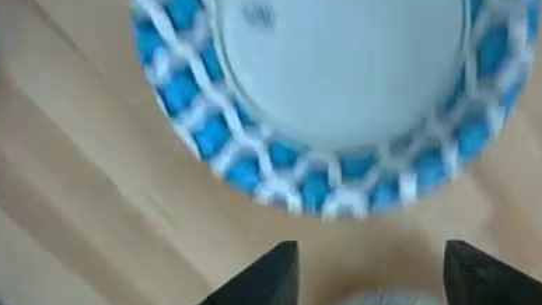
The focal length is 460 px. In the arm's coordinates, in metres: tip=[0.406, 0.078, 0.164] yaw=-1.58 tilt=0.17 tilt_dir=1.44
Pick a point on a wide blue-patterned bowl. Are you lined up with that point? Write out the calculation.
Wide blue-patterned bowl: pixel (336, 49)
Where the gripper would land: (404, 133)
Offset right in the image ≈ -0.037 m
Offset up in the image ≈ 0.043 m
Image right, in the arm's axes = (cos(yaw), sin(yaw)) = (cos(-1.58), sin(-1.58)) = (-0.009, -1.000)
Image up, in the arm's axes = (-sin(yaw), cos(yaw)) = (1.000, -0.009)
Move = offset right × image right + offset up × image up = -0.037 × (-0.009, -1.000) + 0.043 × (1.000, -0.009) = (0.043, 0.037) m
Goal = tip + move = (0.406, 0.078) + (0.043, 0.037) = (0.449, 0.115) m
Length of the move = √(0.043² + 0.037²) = 0.057 m
Lined up (within 0.02 m)? 0.057 ≥ 0.02, so no
